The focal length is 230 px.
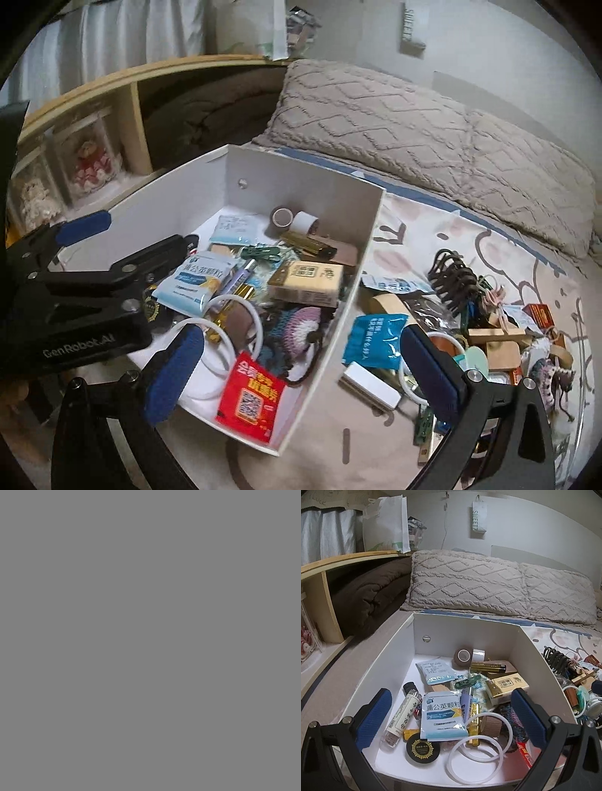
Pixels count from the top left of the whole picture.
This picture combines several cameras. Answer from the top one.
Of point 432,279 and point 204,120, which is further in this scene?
point 204,120

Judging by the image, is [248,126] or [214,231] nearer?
[214,231]

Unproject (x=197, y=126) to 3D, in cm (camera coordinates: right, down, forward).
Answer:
(-25.2, -31.4, 44.4)

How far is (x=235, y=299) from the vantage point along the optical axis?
0.729 ft

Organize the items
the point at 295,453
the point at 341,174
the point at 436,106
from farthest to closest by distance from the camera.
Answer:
the point at 436,106
the point at 341,174
the point at 295,453

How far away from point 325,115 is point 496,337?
26.86 inches

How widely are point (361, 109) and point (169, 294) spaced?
0.678 m

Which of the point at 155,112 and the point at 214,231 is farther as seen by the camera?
the point at 155,112

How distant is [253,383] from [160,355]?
0.114 metres

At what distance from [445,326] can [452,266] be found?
0.322 ft

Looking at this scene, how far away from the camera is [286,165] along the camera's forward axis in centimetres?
31.9

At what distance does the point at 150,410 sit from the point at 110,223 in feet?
0.571

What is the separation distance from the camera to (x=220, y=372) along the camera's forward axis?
0.654ft

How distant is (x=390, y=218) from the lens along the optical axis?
1.360 feet

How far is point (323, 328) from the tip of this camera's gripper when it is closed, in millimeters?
106

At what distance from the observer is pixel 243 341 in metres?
0.209

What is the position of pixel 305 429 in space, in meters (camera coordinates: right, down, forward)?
(0.002, 0.160, 0.177)

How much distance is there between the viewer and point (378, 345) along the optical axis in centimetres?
21.6

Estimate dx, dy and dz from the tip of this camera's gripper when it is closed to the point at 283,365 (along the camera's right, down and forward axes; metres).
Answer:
(-0.019, 0.063, 0.070)

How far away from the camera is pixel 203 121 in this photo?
0.450 m

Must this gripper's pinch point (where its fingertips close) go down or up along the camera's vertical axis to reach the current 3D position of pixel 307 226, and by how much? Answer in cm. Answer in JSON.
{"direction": "up", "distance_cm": 8.3}

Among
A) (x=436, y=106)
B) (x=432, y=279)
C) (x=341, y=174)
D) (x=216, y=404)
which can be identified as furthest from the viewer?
(x=436, y=106)

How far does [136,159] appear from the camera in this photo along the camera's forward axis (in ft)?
1.420

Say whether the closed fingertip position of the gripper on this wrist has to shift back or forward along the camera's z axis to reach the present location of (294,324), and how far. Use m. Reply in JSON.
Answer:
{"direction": "forward", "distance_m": 0.093}

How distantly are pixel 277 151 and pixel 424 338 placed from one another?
1.986ft

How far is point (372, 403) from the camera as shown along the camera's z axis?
0.193m

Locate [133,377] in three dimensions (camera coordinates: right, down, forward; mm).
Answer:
(-62, 43, 60)
